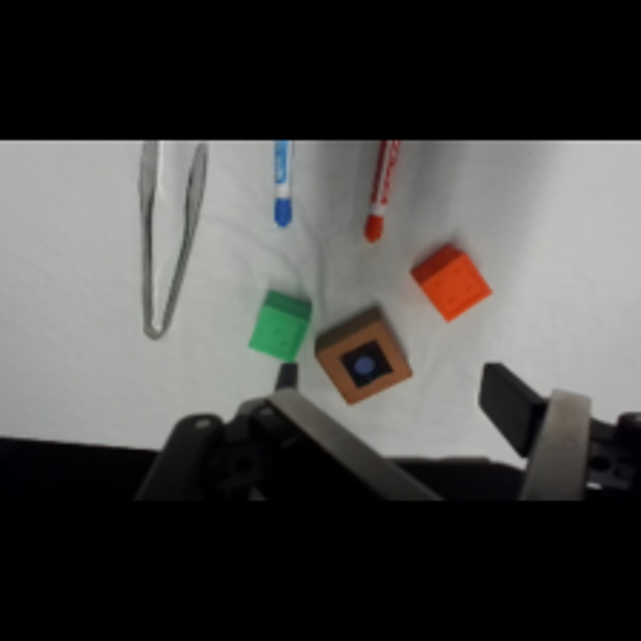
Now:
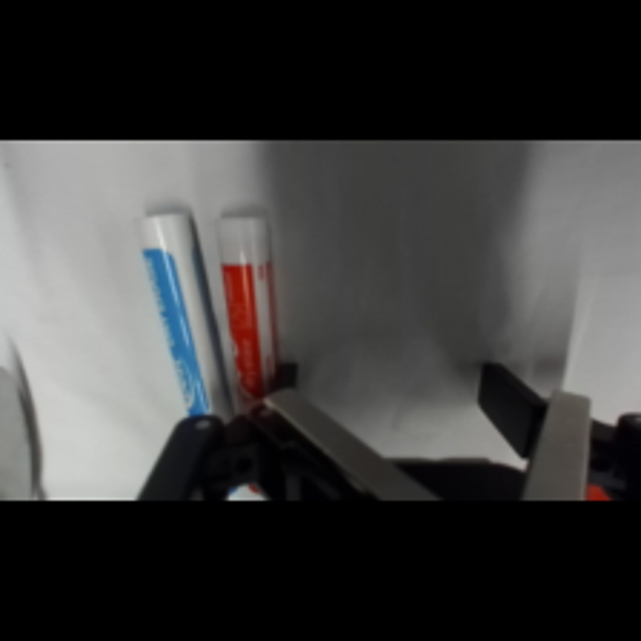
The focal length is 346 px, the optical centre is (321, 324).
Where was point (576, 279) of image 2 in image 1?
[432, 159]
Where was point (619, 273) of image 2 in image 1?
[448, 160]
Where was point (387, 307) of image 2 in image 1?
[359, 156]
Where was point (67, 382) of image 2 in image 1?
[225, 163]
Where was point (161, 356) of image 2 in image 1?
[266, 159]
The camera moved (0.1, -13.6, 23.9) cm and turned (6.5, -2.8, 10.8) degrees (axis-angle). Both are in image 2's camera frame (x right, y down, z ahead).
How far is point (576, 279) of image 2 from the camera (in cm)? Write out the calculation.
Match in image 1: (432, 159)
Lens distortion: small
With the camera's turn undone = (432, 159) rotated by (-6.5, 2.8, -10.8) degrees = (417, 184)
Parallax in x = 417 - 576 = -159 px
Pixels from centre = 417 - 321 = 96 px
Depth = (focal length * move right - pixels from centre * move ahead) / parallax = (346 * 0.1 - 96 * 23.9) / (-159) = (34.6 - 2294.4) / (-159) = -2259.8 / (-159) = 14.2 cm
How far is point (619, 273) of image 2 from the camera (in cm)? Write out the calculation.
Match in image 1: (448, 160)
Lens distortion: small
With the camera's turn undone = (448, 160) rotated by (-6.5, 2.8, -10.8) degrees = (432, 182)
Parallax in x = 432 - 619 = -187 px
Pixels from centre = 432 - 321 = 111 px
Depth = (focal length * move right - pixels from centre * move ahead) / parallax = (346 * 0.1 - 111 * 23.9) / (-187) = (34.6 - 2652.9) / (-187) = -2618.3 / (-187) = 14.0 cm
